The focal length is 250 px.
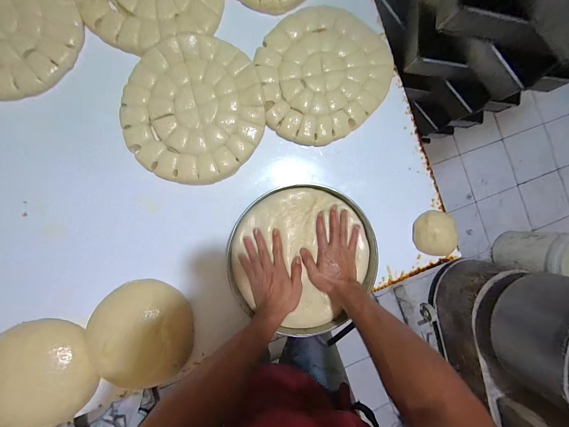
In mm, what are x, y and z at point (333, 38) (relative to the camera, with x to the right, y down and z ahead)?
(111, -395, 557)

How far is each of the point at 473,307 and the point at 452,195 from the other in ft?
2.265

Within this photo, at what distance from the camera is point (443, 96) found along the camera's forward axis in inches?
27.12

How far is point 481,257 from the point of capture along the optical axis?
1469 millimetres

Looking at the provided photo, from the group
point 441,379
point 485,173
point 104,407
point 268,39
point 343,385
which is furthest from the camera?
point 485,173

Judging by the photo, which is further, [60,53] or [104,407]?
[104,407]

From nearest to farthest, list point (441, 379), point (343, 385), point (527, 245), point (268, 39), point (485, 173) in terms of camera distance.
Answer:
point (441, 379) → point (343, 385) → point (268, 39) → point (527, 245) → point (485, 173)

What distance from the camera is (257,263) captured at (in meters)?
0.536

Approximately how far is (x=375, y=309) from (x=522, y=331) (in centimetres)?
86.1

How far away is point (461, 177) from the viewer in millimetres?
1517

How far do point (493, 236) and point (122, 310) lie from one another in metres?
1.854

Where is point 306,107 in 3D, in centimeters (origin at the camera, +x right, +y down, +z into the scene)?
(5.1, -23.8, 55.3)

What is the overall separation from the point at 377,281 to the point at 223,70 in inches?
23.42

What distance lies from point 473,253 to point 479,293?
39.7cm

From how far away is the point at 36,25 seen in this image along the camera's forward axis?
1.579 feet

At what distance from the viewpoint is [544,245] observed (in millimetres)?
1226

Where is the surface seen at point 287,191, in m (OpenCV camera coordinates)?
(0.008, -0.050, 0.549)

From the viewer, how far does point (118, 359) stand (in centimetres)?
48.8

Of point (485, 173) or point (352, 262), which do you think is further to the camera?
point (485, 173)

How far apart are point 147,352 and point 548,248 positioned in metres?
1.707

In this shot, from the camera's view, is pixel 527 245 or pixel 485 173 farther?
pixel 485 173

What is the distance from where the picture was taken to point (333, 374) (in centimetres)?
56.3

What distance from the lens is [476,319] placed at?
1168 mm
